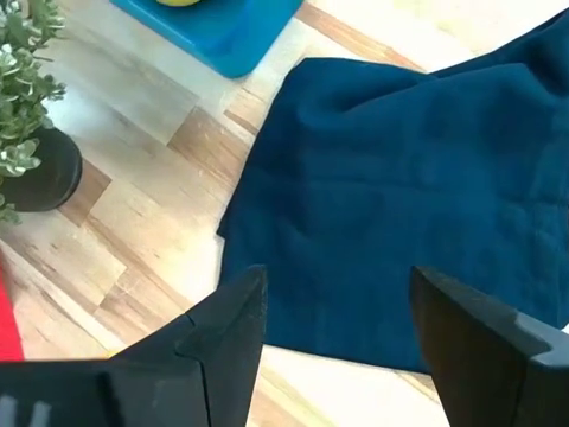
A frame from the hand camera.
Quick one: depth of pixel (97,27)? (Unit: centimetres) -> Approx. 31.2 centimetres
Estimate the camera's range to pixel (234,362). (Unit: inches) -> Approx. 3.0 inches
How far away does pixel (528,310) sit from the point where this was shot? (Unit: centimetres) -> Approx. 23.1 centimetres
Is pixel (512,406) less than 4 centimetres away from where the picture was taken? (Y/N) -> N
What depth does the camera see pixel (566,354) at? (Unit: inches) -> Approx. 2.2 inches
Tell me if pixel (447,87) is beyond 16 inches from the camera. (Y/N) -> N
